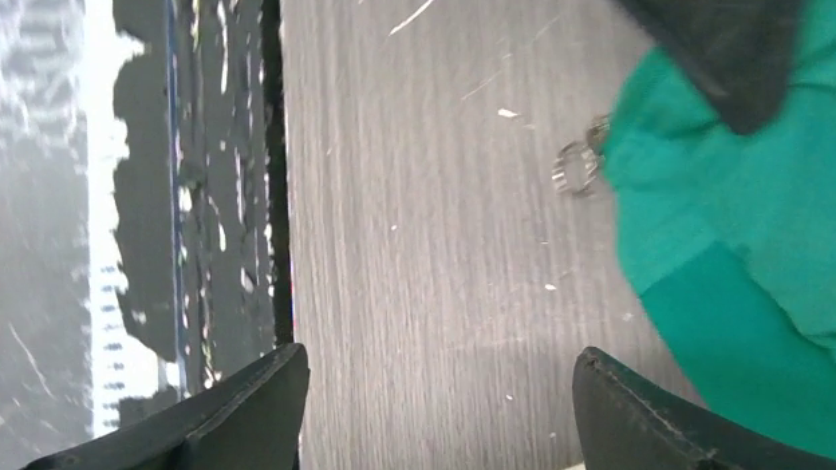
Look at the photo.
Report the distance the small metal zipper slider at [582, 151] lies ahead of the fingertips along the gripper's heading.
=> 0.116 m
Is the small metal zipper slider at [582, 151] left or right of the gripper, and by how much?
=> right by 0.059 m
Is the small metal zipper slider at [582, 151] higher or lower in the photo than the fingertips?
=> higher
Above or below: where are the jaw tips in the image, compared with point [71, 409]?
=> above
